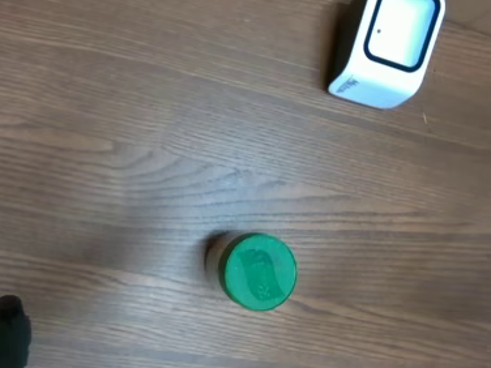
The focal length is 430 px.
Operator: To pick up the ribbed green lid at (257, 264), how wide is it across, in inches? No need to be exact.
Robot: 3
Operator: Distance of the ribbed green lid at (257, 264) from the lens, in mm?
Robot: 366
